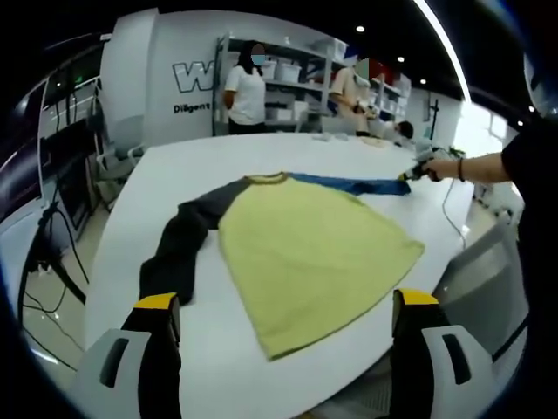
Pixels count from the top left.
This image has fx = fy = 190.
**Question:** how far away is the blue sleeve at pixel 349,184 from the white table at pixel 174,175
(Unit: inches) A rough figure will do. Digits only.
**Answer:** 22

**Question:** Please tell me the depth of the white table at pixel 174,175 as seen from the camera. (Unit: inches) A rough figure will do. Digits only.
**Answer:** 21

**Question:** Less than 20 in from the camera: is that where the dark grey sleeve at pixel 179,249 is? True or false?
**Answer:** true

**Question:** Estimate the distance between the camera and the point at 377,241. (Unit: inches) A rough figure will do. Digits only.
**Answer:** 13

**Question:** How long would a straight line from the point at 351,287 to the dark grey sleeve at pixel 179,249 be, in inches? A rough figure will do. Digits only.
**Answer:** 11

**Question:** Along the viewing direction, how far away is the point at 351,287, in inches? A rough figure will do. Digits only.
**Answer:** 10

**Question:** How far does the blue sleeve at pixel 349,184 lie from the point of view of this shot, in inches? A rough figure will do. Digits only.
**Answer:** 21

